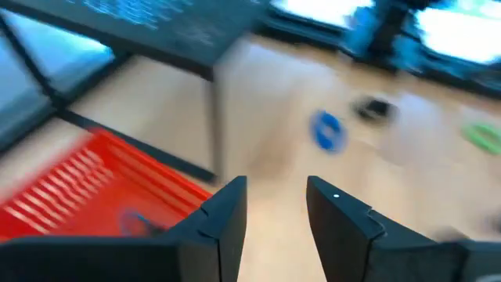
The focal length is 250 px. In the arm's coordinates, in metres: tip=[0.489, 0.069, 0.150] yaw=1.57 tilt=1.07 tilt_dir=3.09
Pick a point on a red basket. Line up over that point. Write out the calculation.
Red basket: at (106, 181)
Going straight down, the gripper lands at: (249, 276)
Offset right in the image: about -0.153 m
Offset up in the image: about 0.086 m
Image right, in the arm's axes = (cos(yaw), sin(yaw)) = (cos(1.57), sin(1.57)) = (0.001, 1.000)
Image up, in the arm's axes = (-sin(yaw), cos(yaw)) = (-1.000, 0.001)
Move = offset right * image right + offset up * image up = -0.153 * (0.001, 1.000) + 0.086 * (-1.000, 0.001) = (-0.086, -0.153) m
New position = tip + move = (0.489, 0.069) + (-0.086, -0.153) = (0.403, -0.084) m
Length of the move = sqrt((-0.086)^2 + (-0.153)^2) = 0.176 m
Lined up to begin with (within 0.02 m)? 0.176 >= 0.02, so no
